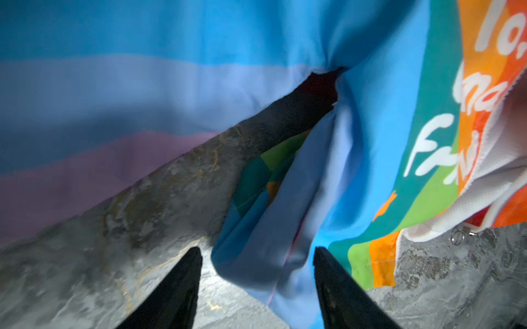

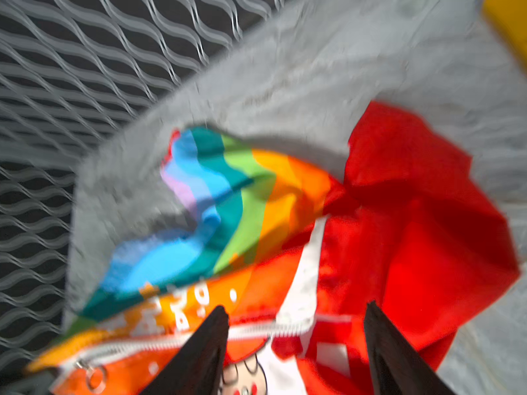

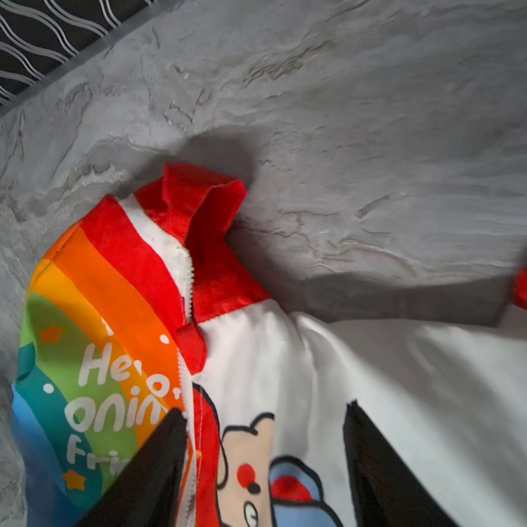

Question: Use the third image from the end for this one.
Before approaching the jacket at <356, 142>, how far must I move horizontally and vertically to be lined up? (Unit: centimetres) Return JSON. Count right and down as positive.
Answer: {"right_cm": 4.9, "down_cm": -5.2}

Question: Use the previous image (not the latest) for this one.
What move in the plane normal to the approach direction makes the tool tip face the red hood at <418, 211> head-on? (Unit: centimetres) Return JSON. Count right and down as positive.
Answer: {"right_cm": 8.1, "down_cm": -1.3}

